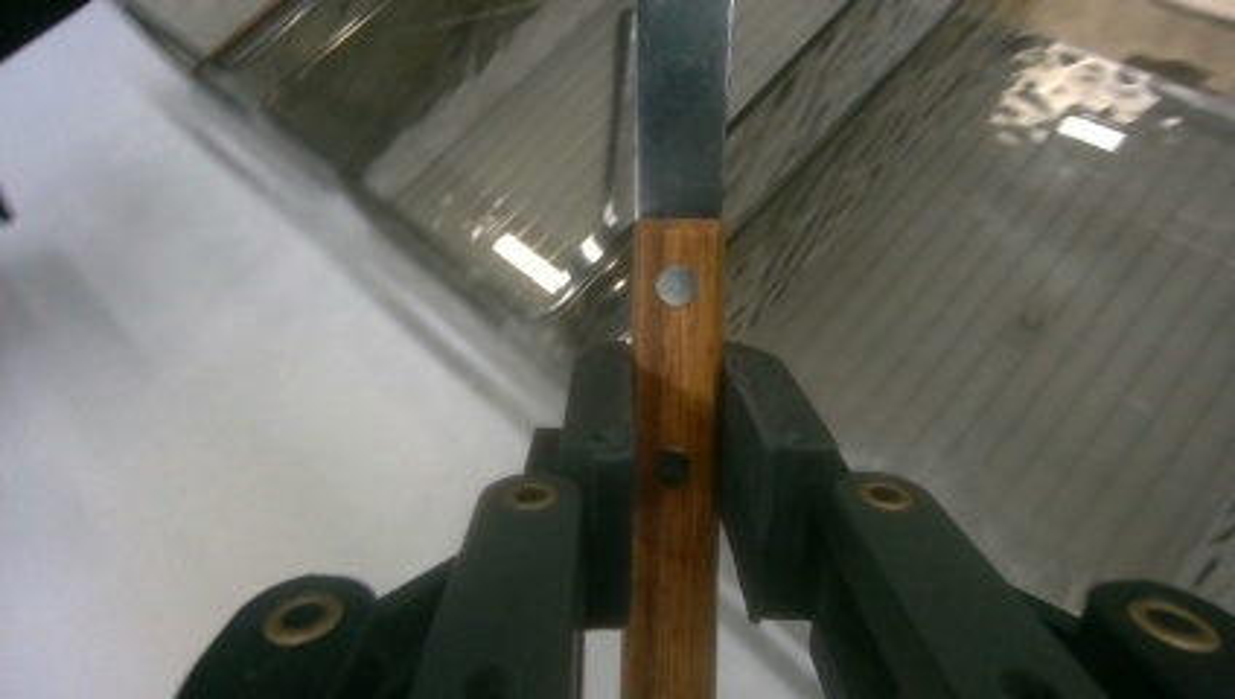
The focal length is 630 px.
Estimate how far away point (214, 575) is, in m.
0.238
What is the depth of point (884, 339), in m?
0.231
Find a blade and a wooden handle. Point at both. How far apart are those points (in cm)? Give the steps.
Blade: pixel (674, 62), depth ≈ 8.8 cm
Wooden handle: pixel (680, 246), depth ≈ 9.0 cm
Difference across the image ≈ 2.5 cm
Depth difference = 9.0 - 8.8 = 0.2 cm
Total distance = sqrt(difference across the image^2 + depth difference^2) = sqrt(2.5^2 + 0.2^2) = 2.5 cm
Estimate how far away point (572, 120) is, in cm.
30.1
